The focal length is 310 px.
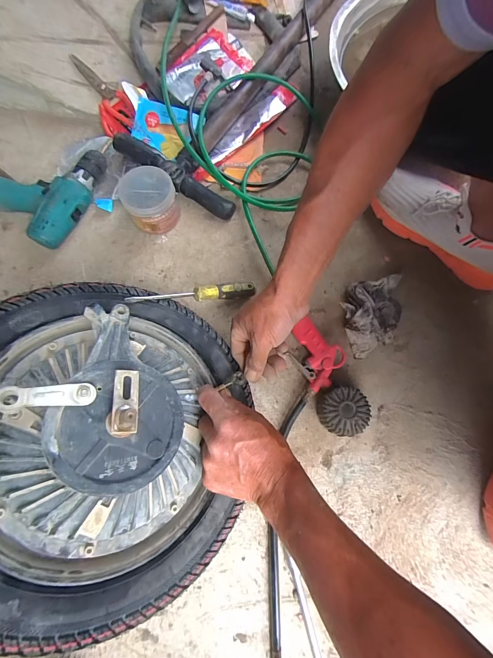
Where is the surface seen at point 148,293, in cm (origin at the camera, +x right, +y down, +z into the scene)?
(-13.0, -4.7, 41.6)

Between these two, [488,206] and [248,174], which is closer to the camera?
[488,206]

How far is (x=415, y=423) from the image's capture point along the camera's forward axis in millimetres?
483

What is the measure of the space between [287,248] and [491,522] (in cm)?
48.7

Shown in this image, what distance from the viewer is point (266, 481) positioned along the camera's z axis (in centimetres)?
31.1

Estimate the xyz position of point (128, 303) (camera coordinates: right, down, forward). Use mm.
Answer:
(-151, -32, 398)

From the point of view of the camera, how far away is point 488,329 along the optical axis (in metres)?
0.536

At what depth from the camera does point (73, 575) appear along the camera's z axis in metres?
0.282

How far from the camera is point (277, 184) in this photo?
1.873 ft

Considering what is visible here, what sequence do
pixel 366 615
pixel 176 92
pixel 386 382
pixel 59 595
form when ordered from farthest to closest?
pixel 176 92 → pixel 386 382 → pixel 59 595 → pixel 366 615

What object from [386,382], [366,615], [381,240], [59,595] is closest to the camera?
[366,615]

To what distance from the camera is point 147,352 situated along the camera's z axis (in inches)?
14.70

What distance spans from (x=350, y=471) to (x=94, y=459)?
34.8 cm

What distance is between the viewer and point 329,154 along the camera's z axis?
311mm

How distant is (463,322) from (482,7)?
17.70 inches

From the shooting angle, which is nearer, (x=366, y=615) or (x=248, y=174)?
(x=366, y=615)

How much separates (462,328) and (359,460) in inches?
11.58

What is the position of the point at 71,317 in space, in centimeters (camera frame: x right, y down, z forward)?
(-20.1, -1.3, 36.0)

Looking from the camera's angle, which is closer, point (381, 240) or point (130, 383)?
point (130, 383)

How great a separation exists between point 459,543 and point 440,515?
45mm

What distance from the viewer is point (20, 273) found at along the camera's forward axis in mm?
523

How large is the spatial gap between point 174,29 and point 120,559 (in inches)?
35.09

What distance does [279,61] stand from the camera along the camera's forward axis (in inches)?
24.42
